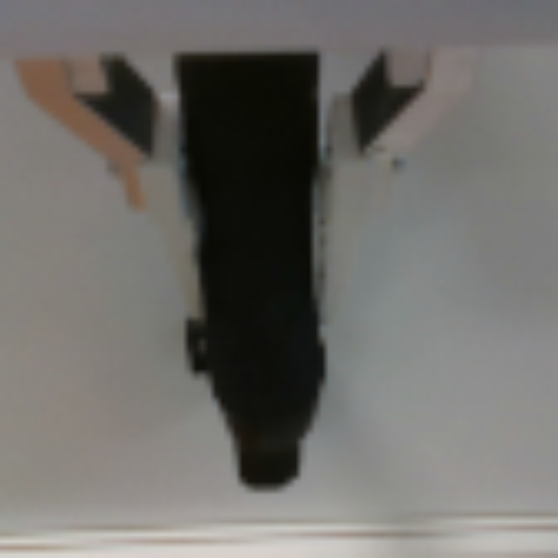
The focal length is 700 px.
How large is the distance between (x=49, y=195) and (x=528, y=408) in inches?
7.62

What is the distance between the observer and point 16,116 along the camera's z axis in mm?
207

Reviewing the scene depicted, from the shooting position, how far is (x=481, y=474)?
295mm

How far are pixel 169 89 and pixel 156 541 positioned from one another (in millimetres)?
197

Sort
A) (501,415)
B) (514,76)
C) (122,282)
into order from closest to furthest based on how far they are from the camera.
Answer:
1. (514,76)
2. (122,282)
3. (501,415)

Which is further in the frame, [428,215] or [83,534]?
[83,534]

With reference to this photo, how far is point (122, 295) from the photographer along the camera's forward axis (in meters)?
0.241

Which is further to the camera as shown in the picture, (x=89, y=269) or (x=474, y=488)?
(x=474, y=488)

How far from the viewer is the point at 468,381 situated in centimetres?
26.7

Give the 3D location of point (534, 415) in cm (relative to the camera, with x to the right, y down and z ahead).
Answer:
(9.8, 5.3, 27.8)

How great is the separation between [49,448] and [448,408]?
0.158m

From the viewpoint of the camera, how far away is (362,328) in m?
0.252

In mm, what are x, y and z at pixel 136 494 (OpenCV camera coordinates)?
(-63, 90, 295)

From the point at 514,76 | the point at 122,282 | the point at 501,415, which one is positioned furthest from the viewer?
the point at 501,415

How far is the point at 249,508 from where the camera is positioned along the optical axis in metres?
0.301

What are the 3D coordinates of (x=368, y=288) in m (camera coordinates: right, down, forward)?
(0.029, 0.003, 0.243)

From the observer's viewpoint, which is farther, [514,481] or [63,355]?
[514,481]

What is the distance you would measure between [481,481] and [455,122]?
0.525 ft

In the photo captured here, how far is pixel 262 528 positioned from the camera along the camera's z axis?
306 mm

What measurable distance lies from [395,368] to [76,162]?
135 millimetres

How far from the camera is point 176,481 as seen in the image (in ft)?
0.956

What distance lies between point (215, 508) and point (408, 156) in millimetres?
174

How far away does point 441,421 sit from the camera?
27.8cm
